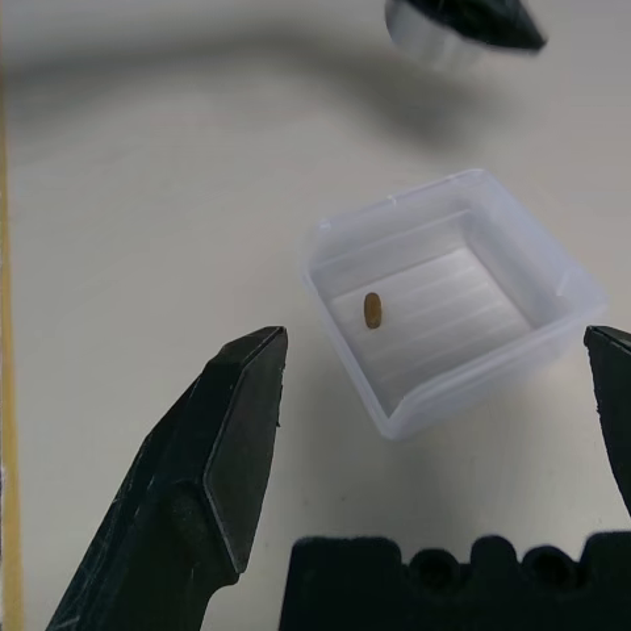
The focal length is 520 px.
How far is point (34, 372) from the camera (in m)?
0.253
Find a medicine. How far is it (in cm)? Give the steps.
Location: (373, 309)
Opposite edges: (373, 293), (373, 329)
Size in the image = 329 − 293 = 36 px
Physical size ≈ 1.8 cm
Depth = focal length × physical size / size in the image = 520 × 1.8 / 36 = 26.0 cm
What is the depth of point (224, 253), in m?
0.306
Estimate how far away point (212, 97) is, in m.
0.414
